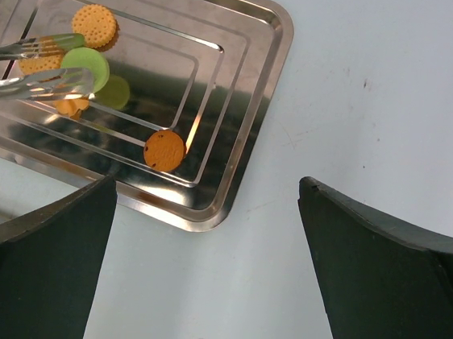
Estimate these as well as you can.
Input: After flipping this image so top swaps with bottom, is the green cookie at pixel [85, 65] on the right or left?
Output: Left
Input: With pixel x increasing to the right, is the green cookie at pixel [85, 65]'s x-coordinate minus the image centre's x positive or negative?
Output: Negative
